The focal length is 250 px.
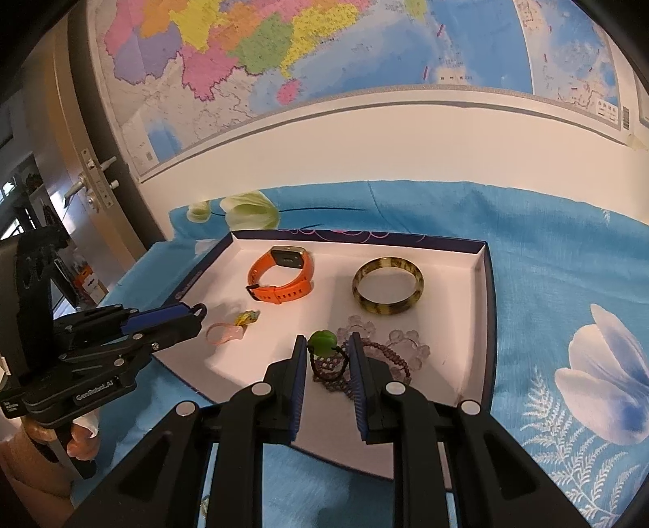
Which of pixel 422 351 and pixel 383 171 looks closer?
pixel 422 351

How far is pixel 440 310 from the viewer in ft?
0.591

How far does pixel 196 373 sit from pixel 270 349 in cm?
7.7

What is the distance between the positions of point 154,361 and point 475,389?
294 millimetres

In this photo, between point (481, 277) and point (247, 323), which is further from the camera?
point (247, 323)

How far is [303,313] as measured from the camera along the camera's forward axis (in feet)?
0.700

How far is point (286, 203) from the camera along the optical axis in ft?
1.099

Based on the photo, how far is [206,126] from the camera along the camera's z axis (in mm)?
307

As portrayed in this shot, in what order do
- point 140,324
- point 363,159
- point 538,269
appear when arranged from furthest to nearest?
point 363,159 > point 538,269 > point 140,324

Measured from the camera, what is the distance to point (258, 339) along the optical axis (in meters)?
0.205

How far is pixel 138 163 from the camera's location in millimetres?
433

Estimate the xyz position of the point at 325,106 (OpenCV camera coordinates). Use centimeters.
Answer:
(-0.1, -20.1, 23.7)

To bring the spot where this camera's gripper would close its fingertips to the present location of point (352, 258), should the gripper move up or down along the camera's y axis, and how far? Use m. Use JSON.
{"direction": "up", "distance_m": 0.059}

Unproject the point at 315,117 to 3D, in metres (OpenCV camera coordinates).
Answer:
(-0.013, -0.195, 0.252)

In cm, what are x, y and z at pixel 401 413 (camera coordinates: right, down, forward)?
(2.3, 4.0, 6.5)

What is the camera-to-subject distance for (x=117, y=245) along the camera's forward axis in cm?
47.1

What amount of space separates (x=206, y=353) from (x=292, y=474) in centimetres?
13.7

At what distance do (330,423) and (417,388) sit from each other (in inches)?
2.36

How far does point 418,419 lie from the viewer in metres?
0.060

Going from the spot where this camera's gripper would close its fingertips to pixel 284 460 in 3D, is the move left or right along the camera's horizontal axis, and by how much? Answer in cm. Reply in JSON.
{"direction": "left", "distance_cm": 2.7}

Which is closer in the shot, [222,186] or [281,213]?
[281,213]

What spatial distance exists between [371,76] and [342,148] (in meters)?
0.099

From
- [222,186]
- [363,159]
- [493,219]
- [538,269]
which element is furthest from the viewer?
[222,186]

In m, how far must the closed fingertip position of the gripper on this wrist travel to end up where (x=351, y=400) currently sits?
0.048

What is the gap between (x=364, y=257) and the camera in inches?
9.51

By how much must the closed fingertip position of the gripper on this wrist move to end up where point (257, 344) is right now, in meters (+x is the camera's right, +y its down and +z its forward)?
(-0.060, 0.017, 0.072)

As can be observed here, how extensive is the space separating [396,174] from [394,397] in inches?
10.23
